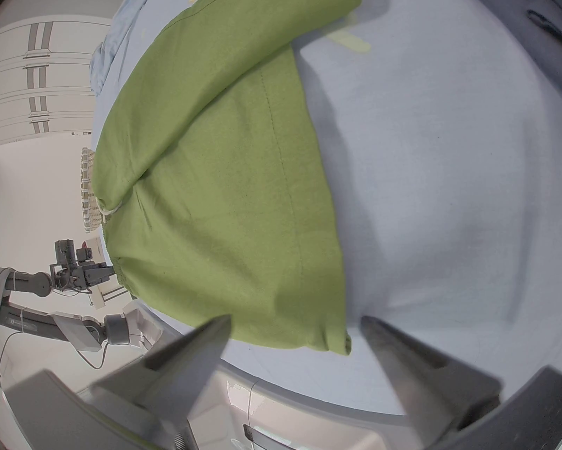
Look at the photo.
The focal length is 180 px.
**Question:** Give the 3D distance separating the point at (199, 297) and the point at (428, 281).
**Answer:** 0.190 m.

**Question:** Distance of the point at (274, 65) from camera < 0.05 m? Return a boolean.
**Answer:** False

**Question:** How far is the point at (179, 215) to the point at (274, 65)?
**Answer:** 0.144 m.

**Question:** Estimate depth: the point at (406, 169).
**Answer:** 0.058 m.

